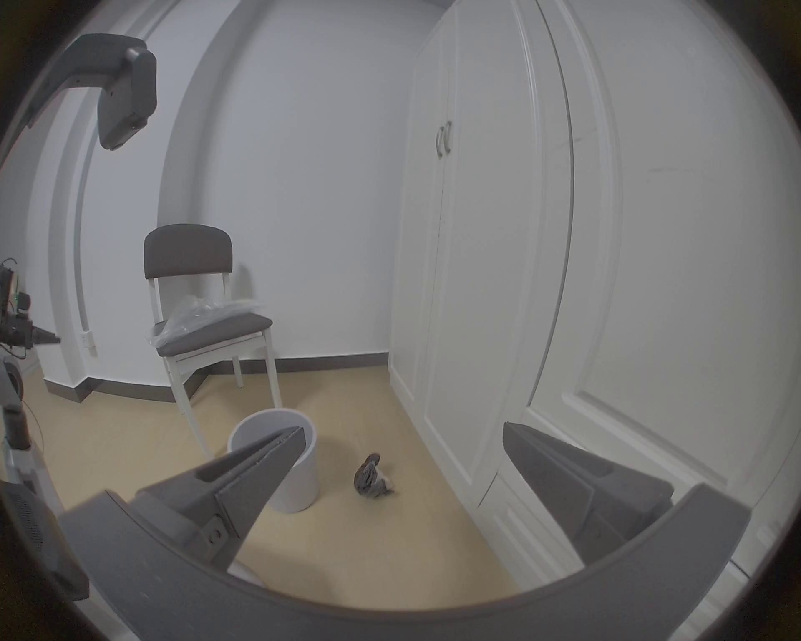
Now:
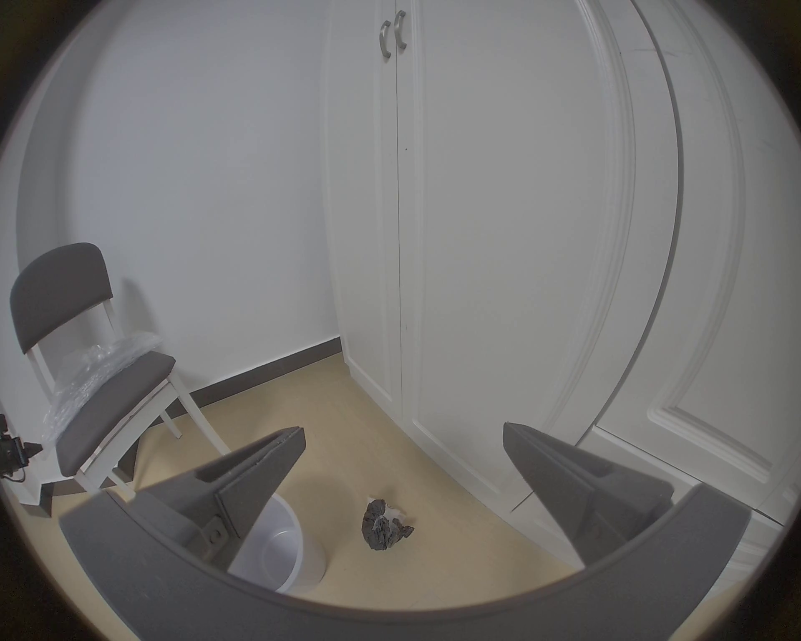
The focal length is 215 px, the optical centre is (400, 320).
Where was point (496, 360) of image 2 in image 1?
[475, 359]
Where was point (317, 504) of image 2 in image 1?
[329, 458]
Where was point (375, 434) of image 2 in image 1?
[393, 427]
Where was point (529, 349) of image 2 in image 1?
[491, 350]
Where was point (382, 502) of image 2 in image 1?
[377, 457]
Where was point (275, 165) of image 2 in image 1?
[367, 212]
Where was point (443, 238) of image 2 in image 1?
[456, 279]
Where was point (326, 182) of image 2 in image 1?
[400, 233]
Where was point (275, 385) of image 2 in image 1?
[328, 374]
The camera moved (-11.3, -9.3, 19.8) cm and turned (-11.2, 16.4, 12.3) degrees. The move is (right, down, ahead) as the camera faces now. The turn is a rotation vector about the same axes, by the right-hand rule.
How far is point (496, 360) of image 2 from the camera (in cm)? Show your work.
Same point in image 1: (475, 359)
Lens distortion: small
Corrected for the turn = (475, 359) rotated by (11.2, -16.4, -12.3) degrees = (412, 306)
Shift in x = 412 - 496 = -84 px
Pixels from centre = 412 - 400 = 12 px
Depth = (focal length · move right - pixels from centre · move ahead) / shift = (215 · (-11.3) - 12 · 19.8) / (-84) = (-2429.5 - 237.6) / (-84) = -2667.1 / (-84) = 31.8 cm
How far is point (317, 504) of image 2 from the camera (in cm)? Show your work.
Same point in image 1: (329, 458)
Lens distortion: too large to triangulate
Estimated depth ≈ 46.2 cm
